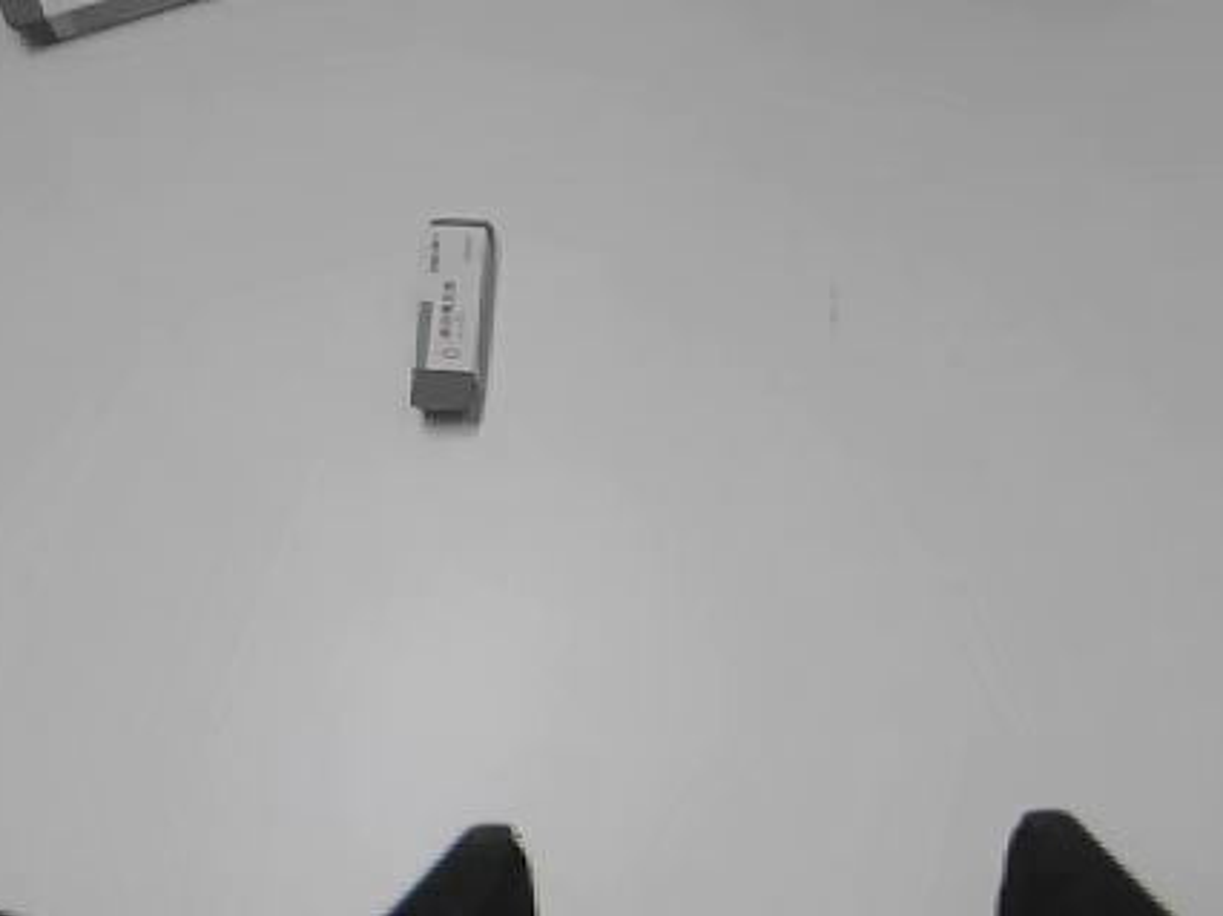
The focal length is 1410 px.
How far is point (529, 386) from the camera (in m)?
0.365
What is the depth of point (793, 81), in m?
0.409
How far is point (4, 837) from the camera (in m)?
0.314
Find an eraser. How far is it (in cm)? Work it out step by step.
Location: (460, 245)
Edges: (418, 314), (490, 320)
Apparent size = sqrt((490 - 418)^2 + (320 - 314)^2) = 72 px
Real size ≈ 1.8 cm
Depth = focal length * real size / apparent size = 1410 * 1.8 / 72 = 35.2 cm
